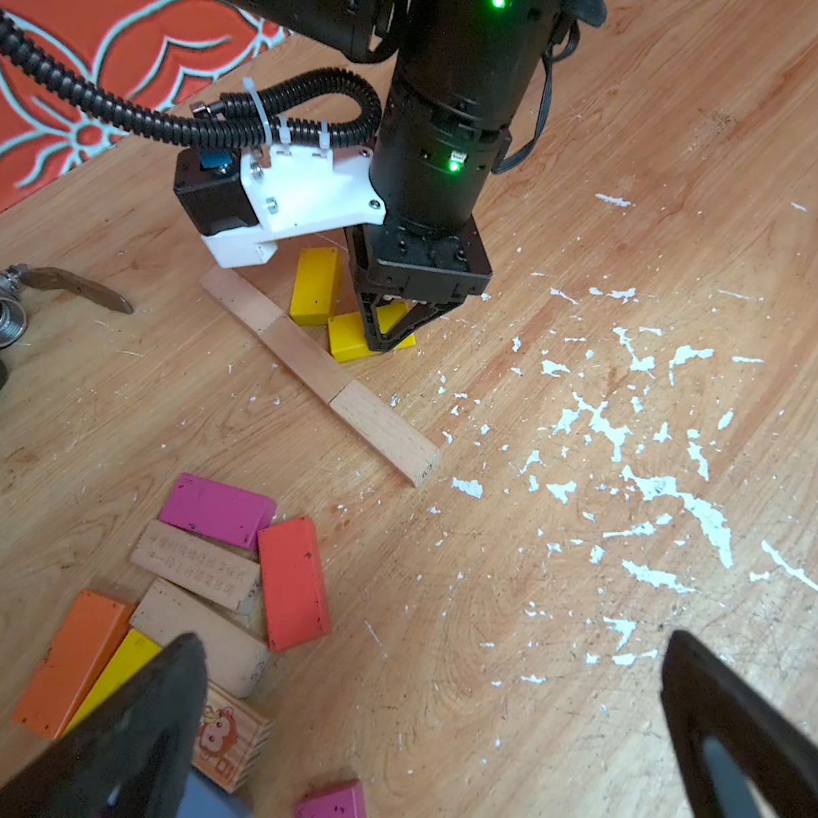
In image terms, which way, left or right, should the gripper shift to go from the orange block near (71, 662) over to the red block near (294, 581)?
right
Measuring each object's horizontal distance from the right edge of the image, which is farther, the orange block near (71, 662) or the red block near (294, 581)?
the orange block
With y measured downward from the top of the image, whose center has the lower y number, the orange block near (71, 662) or the magenta block near (217, 509)?
the magenta block
